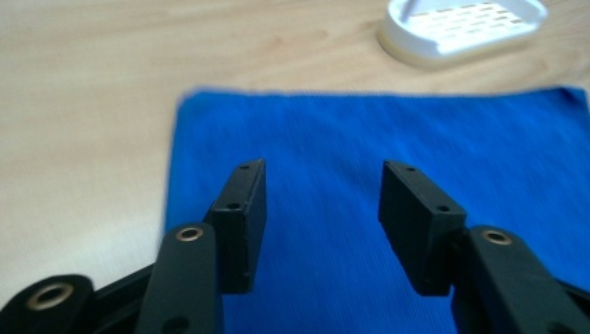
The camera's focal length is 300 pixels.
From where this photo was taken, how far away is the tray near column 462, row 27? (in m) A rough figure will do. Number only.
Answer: 0.28
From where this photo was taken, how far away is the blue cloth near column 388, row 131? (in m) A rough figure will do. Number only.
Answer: 0.20
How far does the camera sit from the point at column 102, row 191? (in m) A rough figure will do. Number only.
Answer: 0.15
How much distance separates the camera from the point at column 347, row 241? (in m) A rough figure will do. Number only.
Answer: 0.15
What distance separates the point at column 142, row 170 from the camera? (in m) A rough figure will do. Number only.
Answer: 0.16
